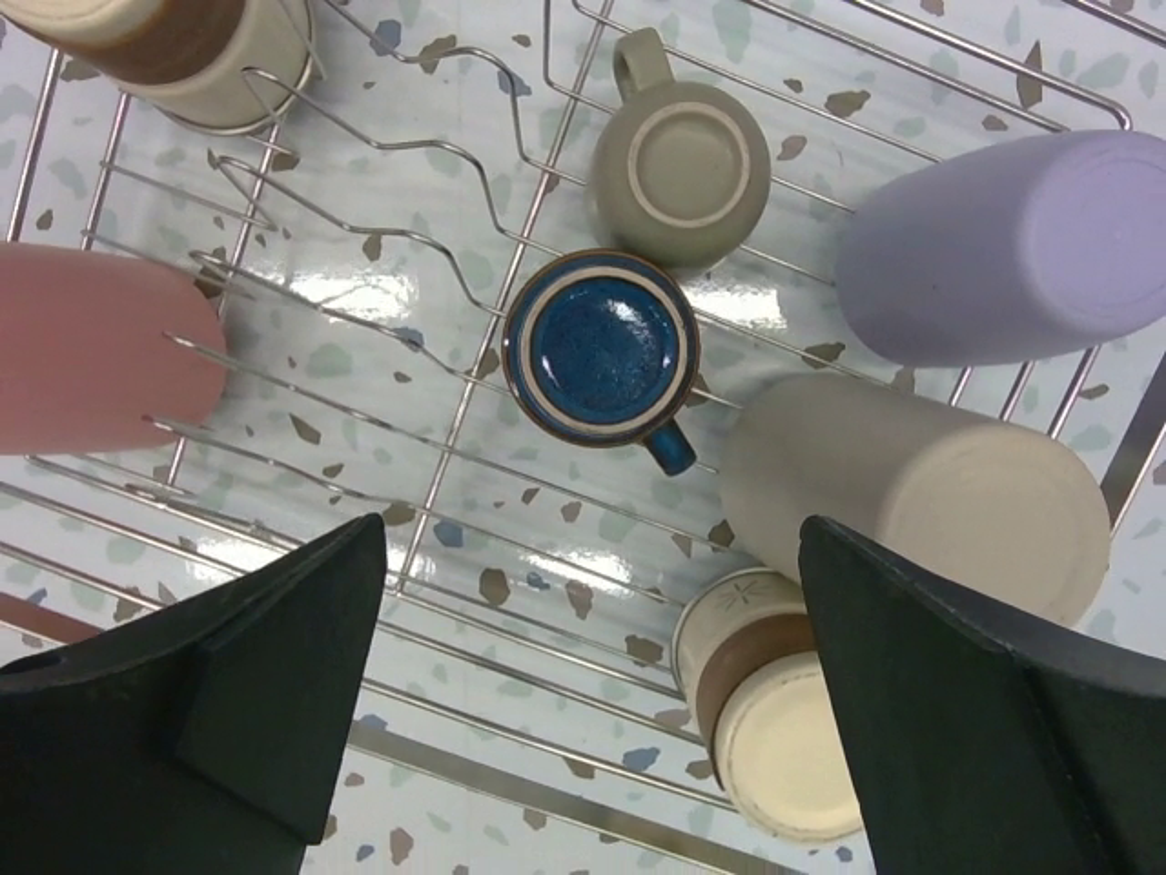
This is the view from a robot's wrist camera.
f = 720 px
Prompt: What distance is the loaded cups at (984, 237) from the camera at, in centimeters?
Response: 19.7 cm or so.

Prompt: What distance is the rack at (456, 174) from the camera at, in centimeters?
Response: 31.0 cm or so.

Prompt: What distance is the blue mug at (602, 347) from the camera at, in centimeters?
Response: 21.4 cm or so.

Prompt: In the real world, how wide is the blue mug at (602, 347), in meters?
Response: Roughly 0.059 m.

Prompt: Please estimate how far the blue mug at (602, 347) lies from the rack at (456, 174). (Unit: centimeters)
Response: Around 14.5 cm.

